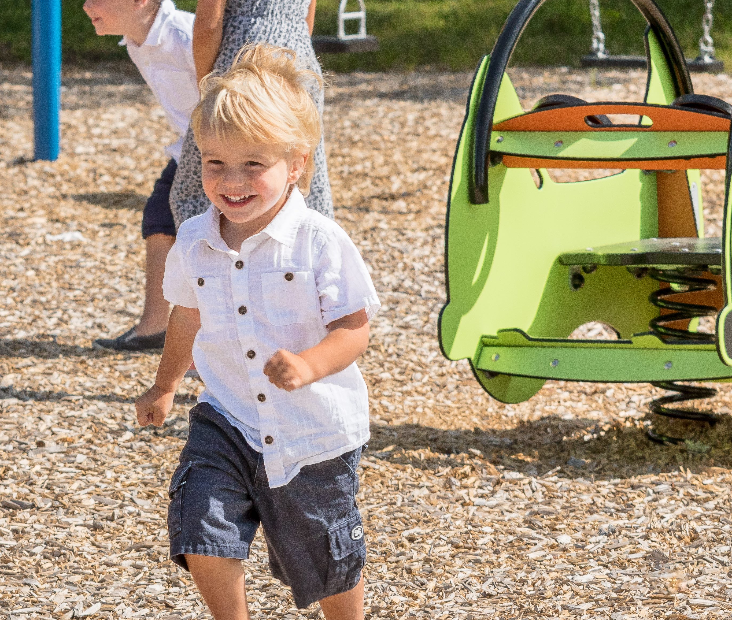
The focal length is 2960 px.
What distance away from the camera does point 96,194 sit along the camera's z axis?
13889 millimetres

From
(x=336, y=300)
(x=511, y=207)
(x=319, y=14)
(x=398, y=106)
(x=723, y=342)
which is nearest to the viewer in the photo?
(x=336, y=300)

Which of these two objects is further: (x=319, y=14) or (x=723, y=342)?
(x=319, y=14)

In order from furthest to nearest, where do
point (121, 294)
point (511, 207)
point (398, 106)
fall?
point (398, 106)
point (121, 294)
point (511, 207)

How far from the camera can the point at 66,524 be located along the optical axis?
664 centimetres

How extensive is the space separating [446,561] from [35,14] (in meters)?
8.82

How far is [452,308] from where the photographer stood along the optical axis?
7632mm

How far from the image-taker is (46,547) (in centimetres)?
639

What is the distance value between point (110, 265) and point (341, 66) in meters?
11.5

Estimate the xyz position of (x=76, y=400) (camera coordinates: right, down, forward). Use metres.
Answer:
(-0.81, 0.25, 8.33)

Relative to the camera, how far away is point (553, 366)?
24.7 ft

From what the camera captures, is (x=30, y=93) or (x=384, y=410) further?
(x=30, y=93)

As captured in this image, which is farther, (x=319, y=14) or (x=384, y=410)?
(x=319, y=14)

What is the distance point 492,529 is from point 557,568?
45cm

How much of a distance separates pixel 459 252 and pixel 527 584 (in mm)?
1866

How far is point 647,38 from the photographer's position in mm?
9627

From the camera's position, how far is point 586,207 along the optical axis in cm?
876

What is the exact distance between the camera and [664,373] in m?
7.27

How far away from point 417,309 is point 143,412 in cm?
574

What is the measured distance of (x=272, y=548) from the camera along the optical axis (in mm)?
4809

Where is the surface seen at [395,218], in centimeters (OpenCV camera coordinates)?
(13, -40, 1303)

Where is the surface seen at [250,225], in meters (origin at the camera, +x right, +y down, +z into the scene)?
(-0.19, -0.14, 4.75)

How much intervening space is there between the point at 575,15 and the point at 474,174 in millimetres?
16095
